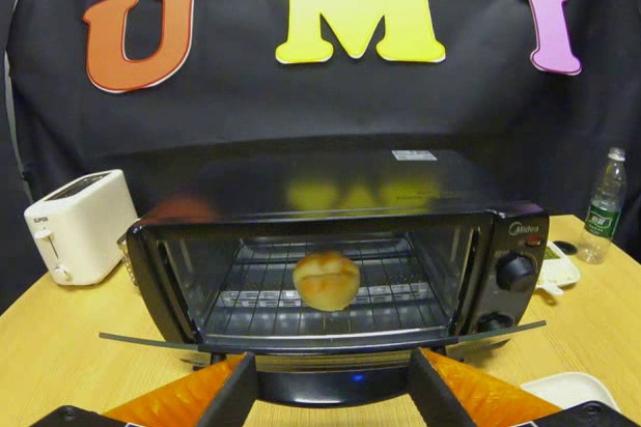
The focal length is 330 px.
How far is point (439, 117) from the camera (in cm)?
57.1
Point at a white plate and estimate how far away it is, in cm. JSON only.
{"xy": [573, 388], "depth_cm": 21.8}
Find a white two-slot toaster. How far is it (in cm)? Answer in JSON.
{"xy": [79, 219], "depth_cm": 38.7}
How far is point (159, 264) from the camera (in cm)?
22.5
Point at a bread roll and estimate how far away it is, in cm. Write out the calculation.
Position in the image: (324, 271)
Opposite edges: (294, 281), (359, 281)
Span in pixels = 359 − 294 = 65 px
Real span ≈ 6.2 cm
Distance = focal length × real span ÷ span in pixels = 330 × 6.2 ÷ 65 = 31.5 cm
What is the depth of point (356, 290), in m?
0.317
